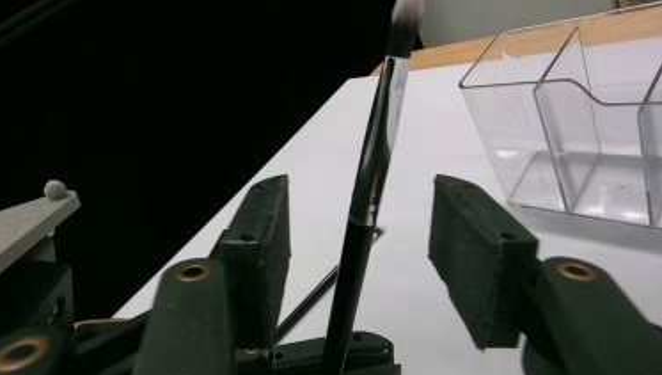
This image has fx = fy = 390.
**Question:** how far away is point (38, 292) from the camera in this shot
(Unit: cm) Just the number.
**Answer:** 10.6

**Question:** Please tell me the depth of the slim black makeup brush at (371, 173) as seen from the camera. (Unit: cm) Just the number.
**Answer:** 8.9

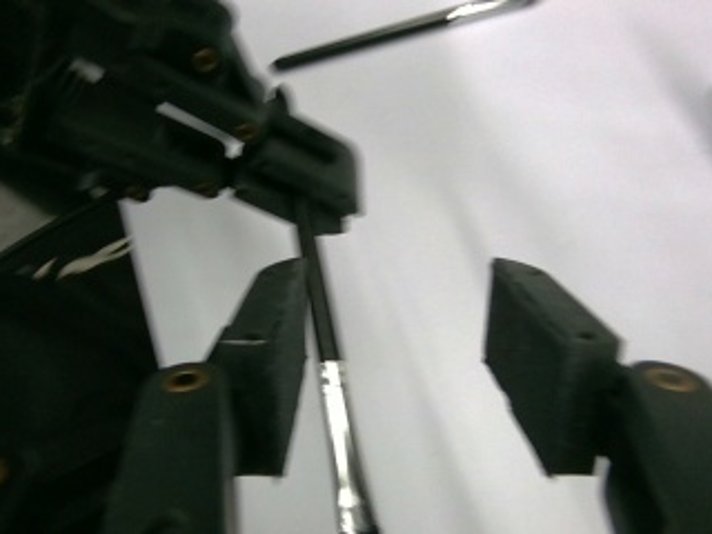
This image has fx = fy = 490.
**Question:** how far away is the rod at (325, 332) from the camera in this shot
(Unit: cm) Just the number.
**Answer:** 13.0

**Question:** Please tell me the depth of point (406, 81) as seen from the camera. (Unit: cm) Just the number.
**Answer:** 25.8

